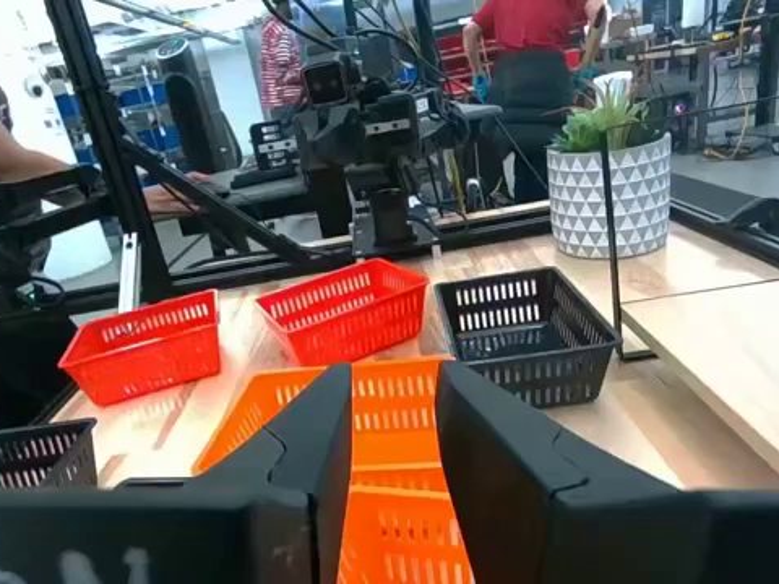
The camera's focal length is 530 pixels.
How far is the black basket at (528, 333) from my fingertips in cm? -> 38.7 cm.
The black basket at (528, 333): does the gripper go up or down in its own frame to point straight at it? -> Down.
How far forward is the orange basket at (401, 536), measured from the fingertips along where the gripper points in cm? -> 10.5 cm.
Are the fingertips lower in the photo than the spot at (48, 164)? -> Yes.
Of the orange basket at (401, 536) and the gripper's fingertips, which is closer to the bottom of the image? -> The orange basket at (401, 536).
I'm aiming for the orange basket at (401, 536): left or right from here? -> Right.
